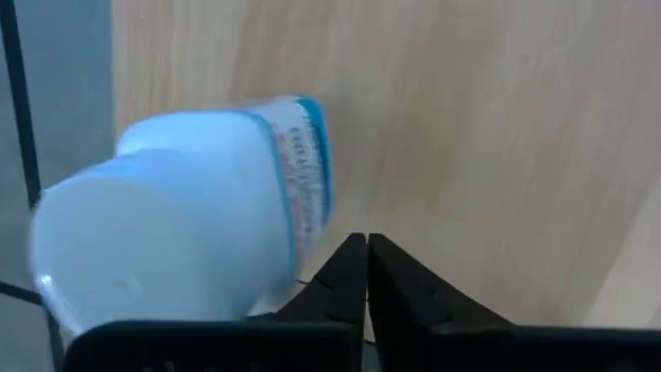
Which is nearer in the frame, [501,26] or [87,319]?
[87,319]

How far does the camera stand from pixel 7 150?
1.470 meters

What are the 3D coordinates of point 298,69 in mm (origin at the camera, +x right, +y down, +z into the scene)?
(-11, -40, 125)

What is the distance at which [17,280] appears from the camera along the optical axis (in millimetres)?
1699

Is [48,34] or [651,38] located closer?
[651,38]

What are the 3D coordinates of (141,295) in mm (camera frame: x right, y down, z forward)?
(-32, 18, 61)

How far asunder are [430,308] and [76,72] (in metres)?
1.572

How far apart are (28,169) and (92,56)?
0.599 metres

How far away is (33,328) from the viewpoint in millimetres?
1787

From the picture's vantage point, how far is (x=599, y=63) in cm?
10.7

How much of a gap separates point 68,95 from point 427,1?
157.1 cm

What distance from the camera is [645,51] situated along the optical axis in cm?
10.4

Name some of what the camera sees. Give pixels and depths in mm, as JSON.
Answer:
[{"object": "white medicine bottle", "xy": [184, 218], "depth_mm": 60}]

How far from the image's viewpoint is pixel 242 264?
7.0 cm

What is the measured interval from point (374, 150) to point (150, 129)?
75 mm

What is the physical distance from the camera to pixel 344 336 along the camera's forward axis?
0.036 m

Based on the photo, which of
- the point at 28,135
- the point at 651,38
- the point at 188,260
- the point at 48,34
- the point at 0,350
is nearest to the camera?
the point at 188,260

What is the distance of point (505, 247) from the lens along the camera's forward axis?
131 millimetres
